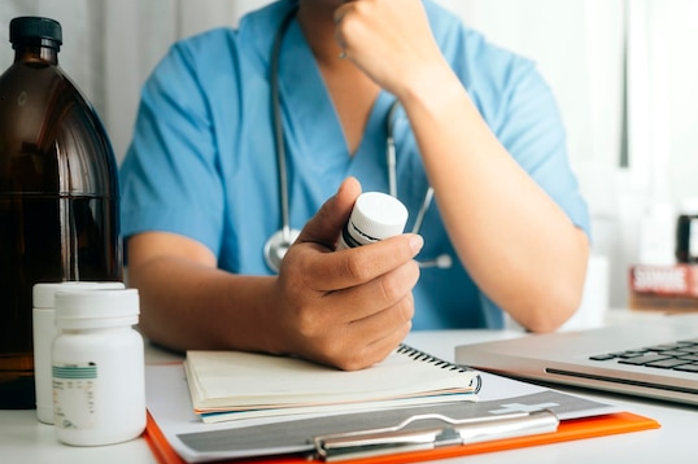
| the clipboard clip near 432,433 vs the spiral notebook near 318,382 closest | clipboard clip |
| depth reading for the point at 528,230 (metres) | 0.83 |
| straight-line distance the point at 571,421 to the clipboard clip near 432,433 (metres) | 0.08 |
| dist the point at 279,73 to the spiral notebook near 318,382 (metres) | 0.42 |
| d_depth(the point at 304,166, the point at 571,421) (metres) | 0.36 |
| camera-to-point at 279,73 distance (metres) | 0.94 |
